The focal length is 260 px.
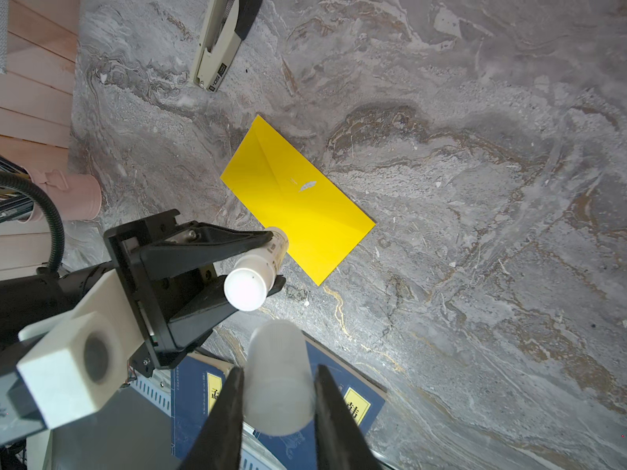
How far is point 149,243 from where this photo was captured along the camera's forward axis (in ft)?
0.568

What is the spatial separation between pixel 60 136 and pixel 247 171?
53.8 centimetres

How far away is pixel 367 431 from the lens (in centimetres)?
35.0

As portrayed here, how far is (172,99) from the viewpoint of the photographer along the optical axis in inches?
16.47

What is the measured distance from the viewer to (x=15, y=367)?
0.083 meters

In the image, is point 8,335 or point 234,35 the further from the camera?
point 234,35

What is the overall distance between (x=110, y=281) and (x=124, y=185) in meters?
0.415

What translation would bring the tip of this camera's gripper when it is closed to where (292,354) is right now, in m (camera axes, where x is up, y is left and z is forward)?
(0.012, -0.007, -0.006)

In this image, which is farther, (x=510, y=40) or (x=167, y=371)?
(x=167, y=371)

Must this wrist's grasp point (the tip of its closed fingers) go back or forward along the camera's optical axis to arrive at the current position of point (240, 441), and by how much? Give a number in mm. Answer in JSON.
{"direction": "back", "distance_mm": 17}

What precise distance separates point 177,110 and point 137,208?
7.44 inches

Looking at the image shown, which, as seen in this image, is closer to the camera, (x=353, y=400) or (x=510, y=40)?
(x=510, y=40)

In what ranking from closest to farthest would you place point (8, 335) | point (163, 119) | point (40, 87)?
1. point (8, 335)
2. point (163, 119)
3. point (40, 87)

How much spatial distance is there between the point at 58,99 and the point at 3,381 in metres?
0.733

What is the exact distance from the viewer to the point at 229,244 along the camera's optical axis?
0.158 meters

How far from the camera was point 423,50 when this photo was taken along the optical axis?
313 millimetres

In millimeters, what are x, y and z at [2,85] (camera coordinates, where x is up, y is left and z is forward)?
(281, 620, 433)

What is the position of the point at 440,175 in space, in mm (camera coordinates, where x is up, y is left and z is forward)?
(64, -140, 319)

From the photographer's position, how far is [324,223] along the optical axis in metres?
0.359

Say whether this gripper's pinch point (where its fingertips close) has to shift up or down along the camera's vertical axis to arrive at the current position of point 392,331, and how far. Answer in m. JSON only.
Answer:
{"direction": "down", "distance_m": 0.063}

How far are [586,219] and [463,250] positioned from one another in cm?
10.1

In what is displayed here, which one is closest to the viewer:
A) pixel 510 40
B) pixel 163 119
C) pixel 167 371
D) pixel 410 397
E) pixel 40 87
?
pixel 510 40

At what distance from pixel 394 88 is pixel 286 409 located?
34.0 centimetres

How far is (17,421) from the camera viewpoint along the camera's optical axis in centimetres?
8.6

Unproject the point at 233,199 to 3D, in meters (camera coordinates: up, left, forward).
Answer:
(0.052, 0.128, 0.398)

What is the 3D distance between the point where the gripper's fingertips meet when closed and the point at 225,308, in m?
0.081

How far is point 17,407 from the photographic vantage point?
0.278 feet
